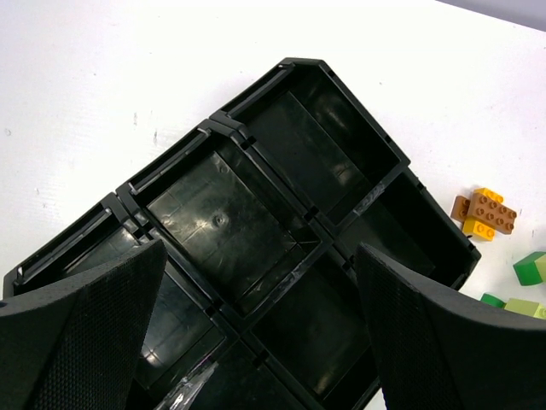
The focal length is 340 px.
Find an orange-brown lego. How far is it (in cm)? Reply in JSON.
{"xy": [488, 211], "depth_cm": 42.2}
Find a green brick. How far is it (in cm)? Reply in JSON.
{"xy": [525, 268], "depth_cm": 45.6}
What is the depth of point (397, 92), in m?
0.454
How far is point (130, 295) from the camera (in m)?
0.114
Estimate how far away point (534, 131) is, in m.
0.505
